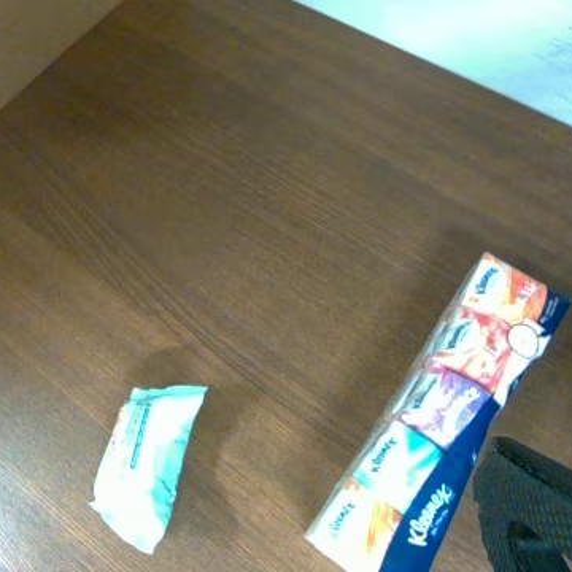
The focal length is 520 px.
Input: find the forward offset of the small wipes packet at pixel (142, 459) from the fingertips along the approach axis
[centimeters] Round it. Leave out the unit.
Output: 22
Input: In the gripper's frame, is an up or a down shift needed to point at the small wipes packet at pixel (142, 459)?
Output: down
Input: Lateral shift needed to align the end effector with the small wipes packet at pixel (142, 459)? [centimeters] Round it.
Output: left: 6
